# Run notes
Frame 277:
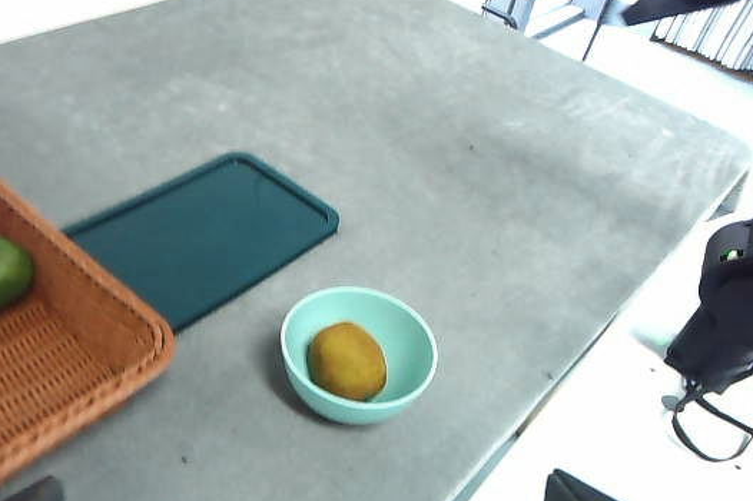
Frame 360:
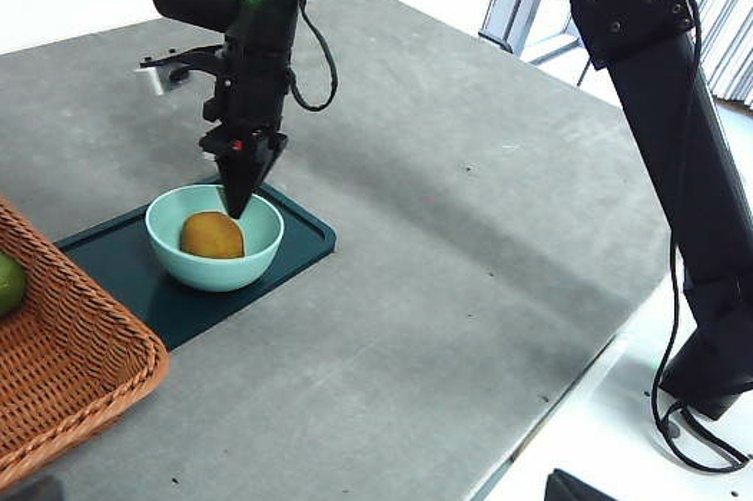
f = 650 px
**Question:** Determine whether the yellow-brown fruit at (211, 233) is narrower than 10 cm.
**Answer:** yes

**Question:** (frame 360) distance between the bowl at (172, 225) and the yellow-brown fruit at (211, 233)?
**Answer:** 5.1 cm

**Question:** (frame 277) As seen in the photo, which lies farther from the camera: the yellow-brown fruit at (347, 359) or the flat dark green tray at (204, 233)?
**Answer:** the flat dark green tray

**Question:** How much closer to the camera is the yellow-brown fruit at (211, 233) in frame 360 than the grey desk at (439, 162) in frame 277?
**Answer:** 20.7 cm

